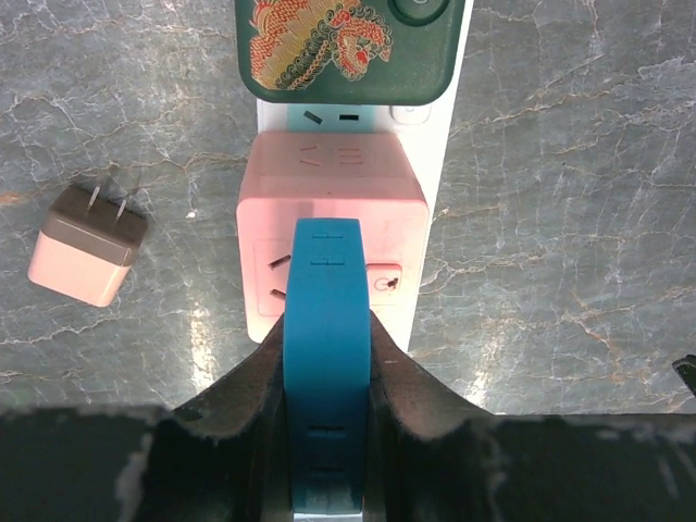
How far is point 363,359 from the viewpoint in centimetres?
9.6

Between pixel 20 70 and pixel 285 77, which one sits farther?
pixel 20 70

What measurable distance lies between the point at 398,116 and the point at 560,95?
0.089 m

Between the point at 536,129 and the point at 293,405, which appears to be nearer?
the point at 293,405

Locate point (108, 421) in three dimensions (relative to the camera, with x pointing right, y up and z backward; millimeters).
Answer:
(-18, -12, -34)

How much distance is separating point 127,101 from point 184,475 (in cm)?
19.6

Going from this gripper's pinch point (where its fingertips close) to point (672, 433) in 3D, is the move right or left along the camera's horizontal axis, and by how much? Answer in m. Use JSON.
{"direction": "right", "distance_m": 0.030}

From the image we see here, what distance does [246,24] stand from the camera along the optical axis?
0.112 meters

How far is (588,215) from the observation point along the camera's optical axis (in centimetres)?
26.1

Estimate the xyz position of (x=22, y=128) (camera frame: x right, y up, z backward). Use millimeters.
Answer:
(-144, 59, -202)

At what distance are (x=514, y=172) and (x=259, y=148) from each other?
13.7 centimetres

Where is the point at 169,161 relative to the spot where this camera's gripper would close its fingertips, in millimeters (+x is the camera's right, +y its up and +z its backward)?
(-78, 66, -69)

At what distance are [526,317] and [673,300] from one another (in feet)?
0.316

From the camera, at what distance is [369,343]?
9.7cm

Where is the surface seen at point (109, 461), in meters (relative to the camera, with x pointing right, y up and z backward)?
(-0.017, -0.015, -0.033)

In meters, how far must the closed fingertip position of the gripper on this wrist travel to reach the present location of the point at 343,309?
0.051

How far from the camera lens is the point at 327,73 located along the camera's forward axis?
11.9cm

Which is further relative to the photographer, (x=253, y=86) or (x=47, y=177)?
(x=47, y=177)

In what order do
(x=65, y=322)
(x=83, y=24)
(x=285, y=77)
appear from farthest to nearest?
(x=65, y=322) → (x=83, y=24) → (x=285, y=77)

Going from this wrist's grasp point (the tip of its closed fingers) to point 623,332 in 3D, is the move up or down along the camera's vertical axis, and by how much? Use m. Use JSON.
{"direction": "down", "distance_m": 0.029}

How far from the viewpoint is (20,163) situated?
0.690 feet

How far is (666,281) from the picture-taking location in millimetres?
295

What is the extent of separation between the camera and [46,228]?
0.663ft

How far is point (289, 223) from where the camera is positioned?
0.467 feet

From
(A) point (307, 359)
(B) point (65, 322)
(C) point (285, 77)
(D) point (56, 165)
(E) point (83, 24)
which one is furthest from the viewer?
(B) point (65, 322)

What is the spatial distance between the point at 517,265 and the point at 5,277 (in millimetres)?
283
